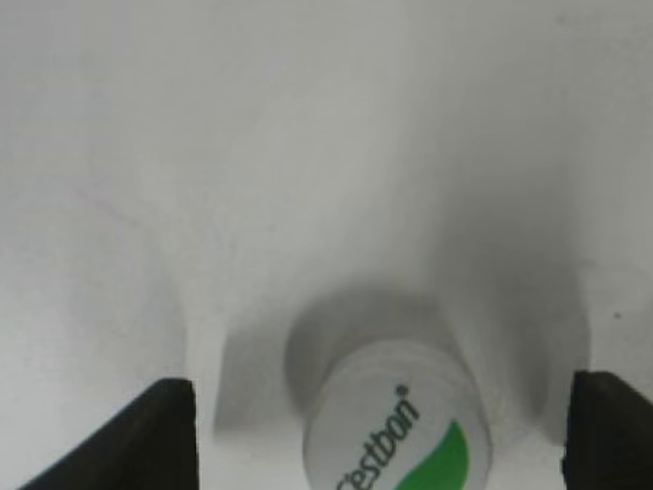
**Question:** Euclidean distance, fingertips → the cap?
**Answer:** Approx. 0.6 inches.

